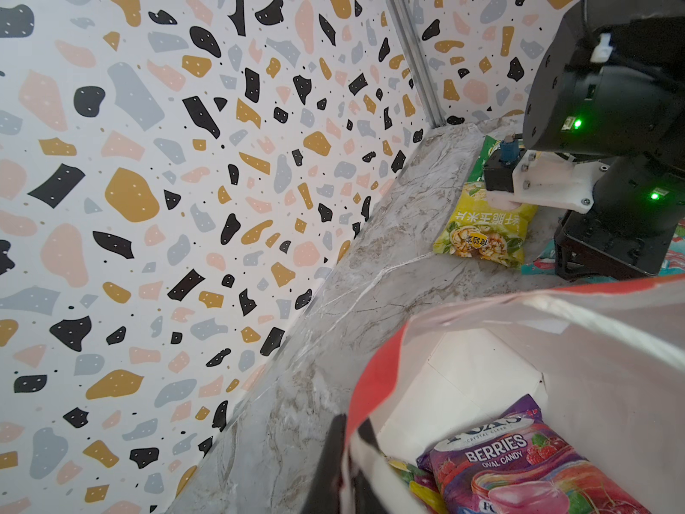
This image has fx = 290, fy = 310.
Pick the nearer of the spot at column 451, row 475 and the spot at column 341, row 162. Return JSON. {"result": "spot at column 451, row 475"}
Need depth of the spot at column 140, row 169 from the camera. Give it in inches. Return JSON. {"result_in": 16.3}
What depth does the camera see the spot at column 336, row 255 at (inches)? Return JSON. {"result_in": 25.6}
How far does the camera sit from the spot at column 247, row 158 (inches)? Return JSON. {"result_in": 19.7}
